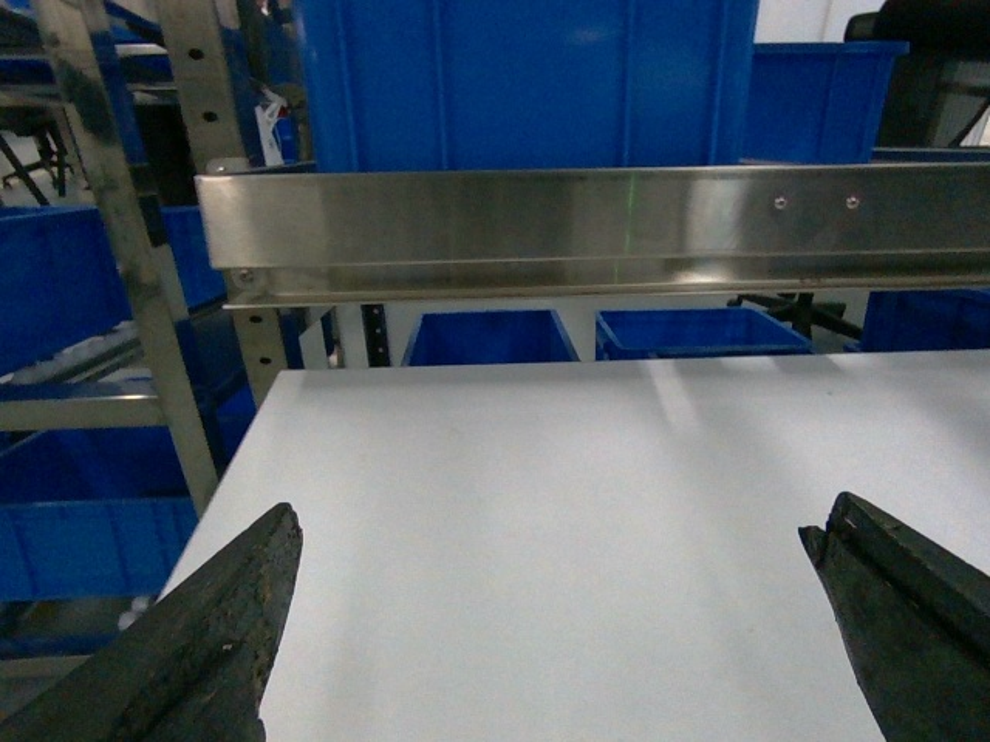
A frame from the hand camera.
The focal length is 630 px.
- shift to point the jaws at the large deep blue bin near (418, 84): Left: 7.1 cm, up: 3.1 cm.
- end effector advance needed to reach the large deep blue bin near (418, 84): 41.9 cm.
